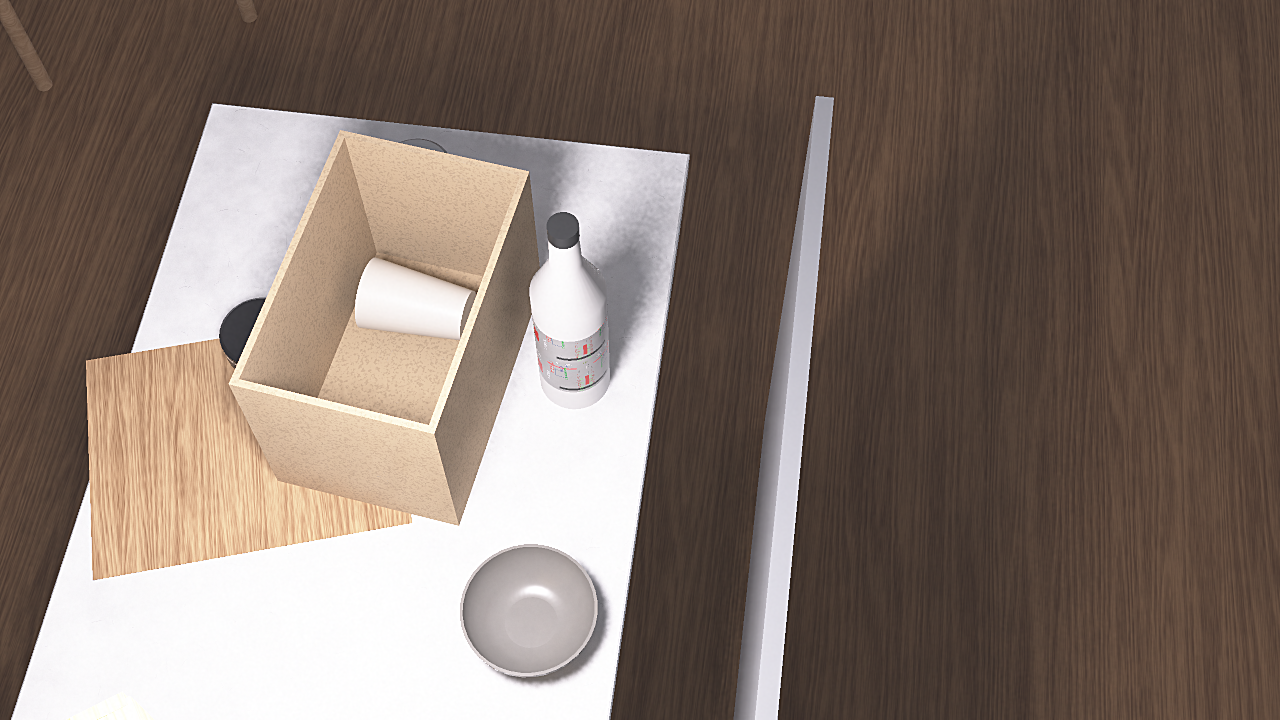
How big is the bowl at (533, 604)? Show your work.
Real size ≈ 13.3 cm
Endpoints: (480, 658), (576, 562)
Apparent size = √((576 − 480)² + (658 − 562)²) = 136 px
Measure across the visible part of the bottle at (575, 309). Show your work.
Real size ≈ 7.3 cm
Endpoints: (532, 312), (607, 308)
Apparent size = √((607 − 532)² + (312 − 308)²) = 75 px
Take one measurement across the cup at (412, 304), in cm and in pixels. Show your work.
Real size ≈ 6.5 cm
Endpoints: (403, 332), (422, 274)
Apparent size = √((422 − 403)² + (332 − 274)²) = 61 px
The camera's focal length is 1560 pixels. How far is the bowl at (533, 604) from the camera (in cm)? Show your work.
Distance = focal length × real size / apparent size = 1560 × 13.3 / 136 = 152.6 cm
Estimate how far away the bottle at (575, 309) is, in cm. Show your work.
Distance = focal length × real size / apparent size = 1560 × 7.3 / 75 = 151.8 cm
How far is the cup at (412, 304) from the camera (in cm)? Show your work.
Distance = focal length × real size / apparent size = 1560 × 6.5 / 61 = 166.2 cm
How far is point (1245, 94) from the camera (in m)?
2.757
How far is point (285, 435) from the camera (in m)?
1.515
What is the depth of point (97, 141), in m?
2.711
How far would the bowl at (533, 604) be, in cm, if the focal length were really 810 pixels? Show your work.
Distance = focal length × real size / apparent size = 810 × 13.3 / 136 = 79.2 cm
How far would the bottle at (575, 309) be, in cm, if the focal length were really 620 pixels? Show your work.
Distance = focal length × real size / apparent size = 620 × 7.3 / 75 = 60.3 cm
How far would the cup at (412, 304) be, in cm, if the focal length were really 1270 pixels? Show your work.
Distance = focal length × real size / apparent size = 1270 × 6.5 / 61 = 135.3 cm
